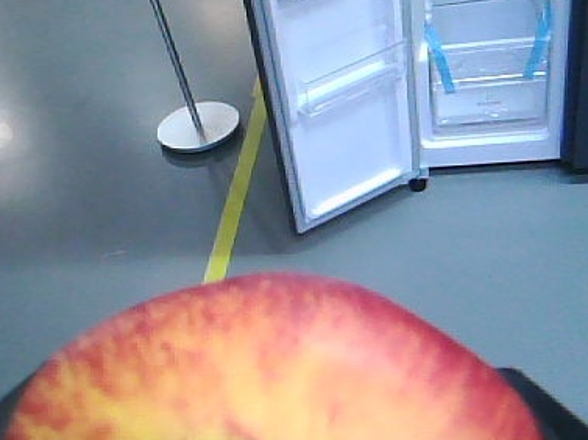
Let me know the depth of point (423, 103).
approx. 1.93m
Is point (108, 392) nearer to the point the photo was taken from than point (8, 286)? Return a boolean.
true
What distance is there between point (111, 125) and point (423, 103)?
approx. 1.17m
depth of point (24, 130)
approx. 2.69m
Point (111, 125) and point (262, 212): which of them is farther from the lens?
point (111, 125)
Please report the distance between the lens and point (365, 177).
approx. 1.92m
